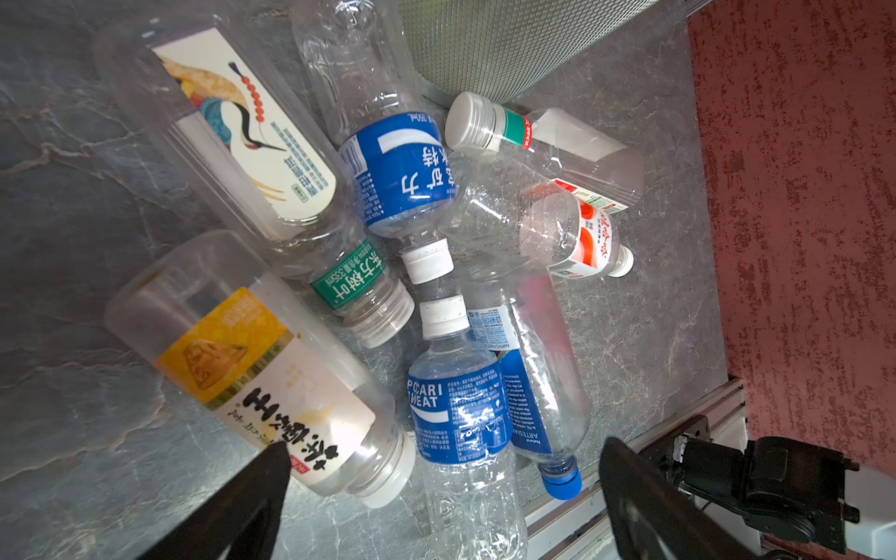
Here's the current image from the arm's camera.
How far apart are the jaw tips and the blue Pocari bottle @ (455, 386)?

Around 3.5 inches, I'd say.

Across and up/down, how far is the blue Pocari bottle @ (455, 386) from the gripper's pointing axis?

The gripper should go 0.3 inches to the right and 1.8 inches down.

